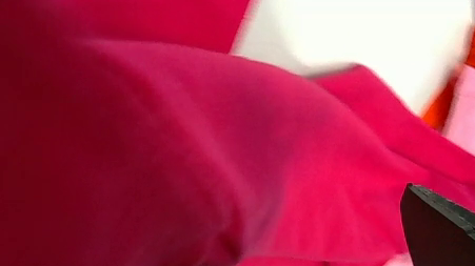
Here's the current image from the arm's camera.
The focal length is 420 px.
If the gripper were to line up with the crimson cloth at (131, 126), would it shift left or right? Left.
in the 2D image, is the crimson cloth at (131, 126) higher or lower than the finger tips Higher.
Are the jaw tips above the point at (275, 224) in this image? Yes.
